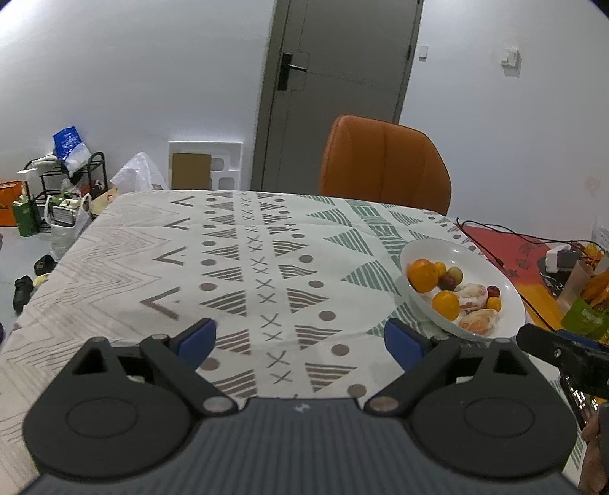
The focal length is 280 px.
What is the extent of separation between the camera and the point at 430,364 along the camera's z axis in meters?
0.076

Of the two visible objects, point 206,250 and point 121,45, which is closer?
point 206,250

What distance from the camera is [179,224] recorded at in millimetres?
396

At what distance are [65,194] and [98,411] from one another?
1817 millimetres

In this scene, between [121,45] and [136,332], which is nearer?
[136,332]

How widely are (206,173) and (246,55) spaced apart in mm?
738

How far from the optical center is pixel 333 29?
4.062 ft

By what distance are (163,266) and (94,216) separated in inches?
58.13

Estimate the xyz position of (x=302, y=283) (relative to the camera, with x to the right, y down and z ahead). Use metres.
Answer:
(0.001, 0.034, 0.327)

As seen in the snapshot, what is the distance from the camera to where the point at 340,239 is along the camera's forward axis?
425mm

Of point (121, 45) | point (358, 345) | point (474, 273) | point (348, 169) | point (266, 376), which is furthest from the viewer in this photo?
point (121, 45)

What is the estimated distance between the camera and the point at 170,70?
1222 mm

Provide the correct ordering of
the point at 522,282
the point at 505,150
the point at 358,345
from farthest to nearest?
the point at 505,150 > the point at 522,282 > the point at 358,345

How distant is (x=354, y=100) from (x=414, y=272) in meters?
1.517

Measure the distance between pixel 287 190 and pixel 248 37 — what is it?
994mm

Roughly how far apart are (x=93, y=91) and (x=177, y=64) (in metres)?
0.572

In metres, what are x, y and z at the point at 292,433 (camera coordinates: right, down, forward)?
(-0.002, 0.037, 0.050)

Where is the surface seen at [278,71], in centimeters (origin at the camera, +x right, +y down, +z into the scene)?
(-13.3, -102.9, 134.7)

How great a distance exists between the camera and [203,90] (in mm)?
1336

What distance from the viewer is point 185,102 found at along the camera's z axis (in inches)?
53.32

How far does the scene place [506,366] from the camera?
2.84 inches

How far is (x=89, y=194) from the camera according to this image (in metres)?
1.221

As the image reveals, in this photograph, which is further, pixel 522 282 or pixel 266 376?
pixel 522 282
